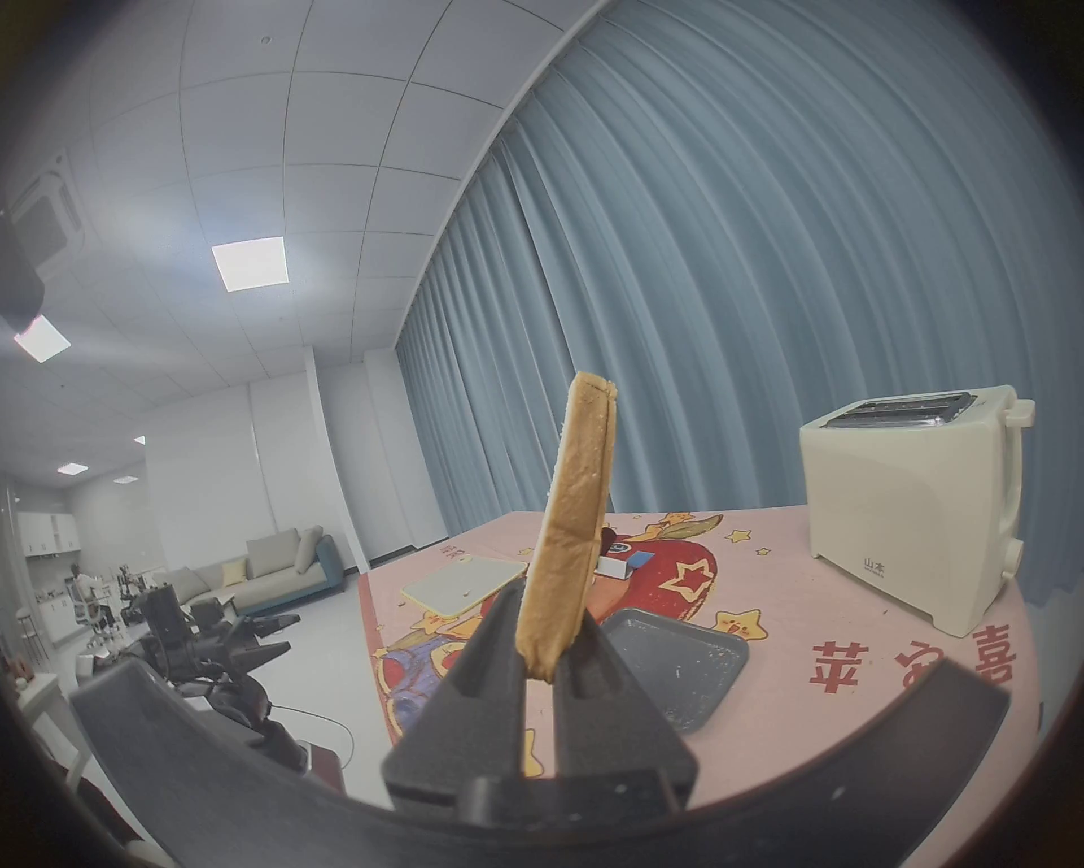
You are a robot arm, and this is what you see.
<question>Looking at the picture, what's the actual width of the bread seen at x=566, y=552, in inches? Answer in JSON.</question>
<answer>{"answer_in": 0.6}</answer>
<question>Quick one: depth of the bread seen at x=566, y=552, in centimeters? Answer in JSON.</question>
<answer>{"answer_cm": 6.5}</answer>
